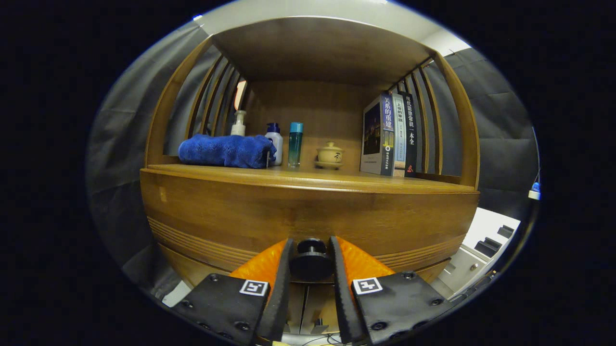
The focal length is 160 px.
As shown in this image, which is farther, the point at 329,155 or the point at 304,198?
the point at 329,155

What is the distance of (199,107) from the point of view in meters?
0.27

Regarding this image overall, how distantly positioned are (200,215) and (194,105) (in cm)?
27.9

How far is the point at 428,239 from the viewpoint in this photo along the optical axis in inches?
6.31

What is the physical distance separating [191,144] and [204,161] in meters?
0.04

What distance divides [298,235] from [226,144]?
0.19 metres

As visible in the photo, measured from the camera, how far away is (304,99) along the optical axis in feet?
1.62

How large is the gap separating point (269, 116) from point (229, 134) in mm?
161

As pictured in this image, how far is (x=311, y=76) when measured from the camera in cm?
44.7

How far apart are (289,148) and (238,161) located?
22.8cm

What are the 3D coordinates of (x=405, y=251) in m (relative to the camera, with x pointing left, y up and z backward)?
(-0.125, -0.110, -0.160)

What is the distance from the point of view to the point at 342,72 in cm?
40.2

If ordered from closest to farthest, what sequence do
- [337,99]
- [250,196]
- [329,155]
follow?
1. [250,196]
2. [329,155]
3. [337,99]

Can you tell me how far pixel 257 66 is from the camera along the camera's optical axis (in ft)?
1.20

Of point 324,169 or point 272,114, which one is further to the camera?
point 272,114

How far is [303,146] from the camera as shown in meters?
0.51

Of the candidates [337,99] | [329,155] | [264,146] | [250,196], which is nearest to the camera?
[250,196]

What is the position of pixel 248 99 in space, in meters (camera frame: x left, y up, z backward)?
(0.237, 0.345, -0.484)

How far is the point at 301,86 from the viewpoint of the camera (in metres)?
0.48

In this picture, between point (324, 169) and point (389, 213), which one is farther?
point (324, 169)

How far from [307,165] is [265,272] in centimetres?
44.8

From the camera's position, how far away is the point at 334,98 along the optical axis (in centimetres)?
49.4

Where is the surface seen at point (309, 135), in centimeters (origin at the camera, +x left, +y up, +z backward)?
(0.7, 16.7, -50.9)
